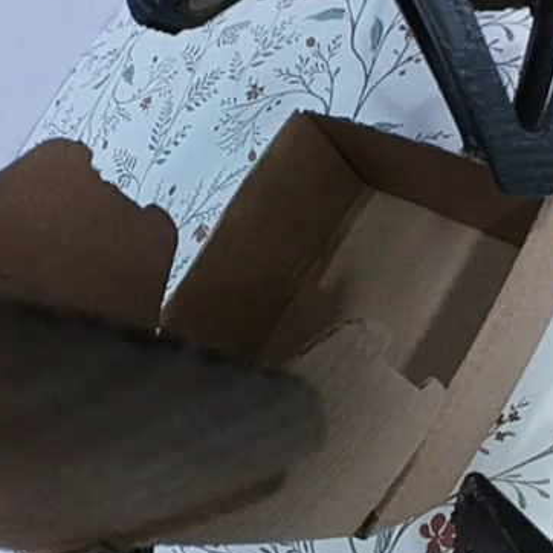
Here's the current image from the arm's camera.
What's the sideways correction so the jaws line up with the box @ column 368, row 266? A rough figure will do.
Roughly 28 mm to the right.
How far past the fingertips, in the pointing direction, is the box @ column 368, row 266? A rough figure will do.
Close to 137 mm.
